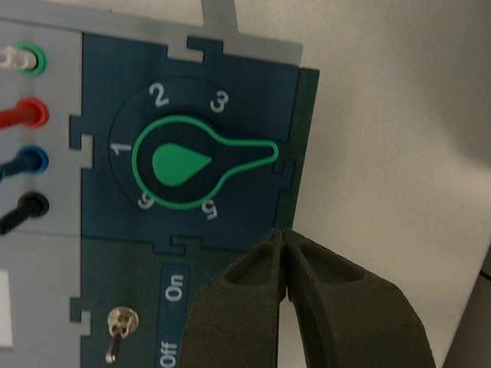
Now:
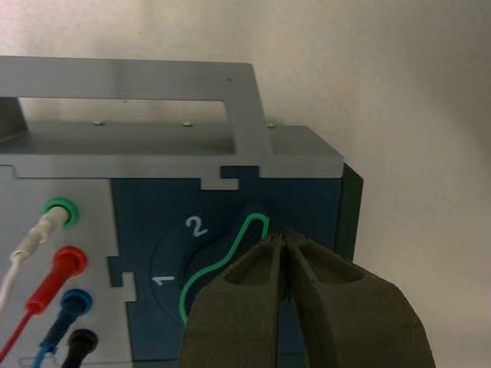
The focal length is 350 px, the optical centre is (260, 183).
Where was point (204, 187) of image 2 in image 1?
[170, 55]
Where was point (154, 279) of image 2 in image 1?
[112, 146]
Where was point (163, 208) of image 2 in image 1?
[129, 72]
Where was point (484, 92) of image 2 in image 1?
[448, 50]
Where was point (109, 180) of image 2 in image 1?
[81, 35]
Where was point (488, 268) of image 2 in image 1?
[443, 231]
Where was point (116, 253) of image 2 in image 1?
[78, 112]
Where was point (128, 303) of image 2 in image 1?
[83, 169]
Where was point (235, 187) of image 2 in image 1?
[199, 60]
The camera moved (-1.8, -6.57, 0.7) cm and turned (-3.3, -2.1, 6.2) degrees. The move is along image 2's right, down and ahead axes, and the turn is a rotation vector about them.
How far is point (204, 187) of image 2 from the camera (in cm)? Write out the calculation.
In image 1: (170, 55)
Lens distortion: small
With the camera's turn undone = (170, 55) rotated by (3.3, 2.1, -6.2) degrees = (167, 43)
Disparity in y = 43 - 187 = -144 px
Pixels from centre = 43 - 183 = -140 px
Depth = (focal length × move down - pixels from centre × move ahead) / disparity = (350 × (-6.57) - (-140) × 0.7) / (-144) = (-2299.5 - (-98)) / (-144) = -2201.5 / (-144) = 15.3 cm
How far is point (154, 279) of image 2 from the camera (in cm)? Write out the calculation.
In image 1: (112, 146)
Lens distortion: small
With the camera's turn undone = (112, 146) rotated by (3.3, 2.1, -6.2) degrees = (122, 142)
Disparity in y = 142 - 279 = -137 px
Pixels from centre = 142 - 183 = -41 px
Depth = (focal length × move down - pixels from centre × move ahead) / disparity = (350 × (-6.57) - (-41) × 0.7) / (-137) = (-2299.5 - (-28.7)) / (-137) = -2270.8 / (-137) = 16.6 cm
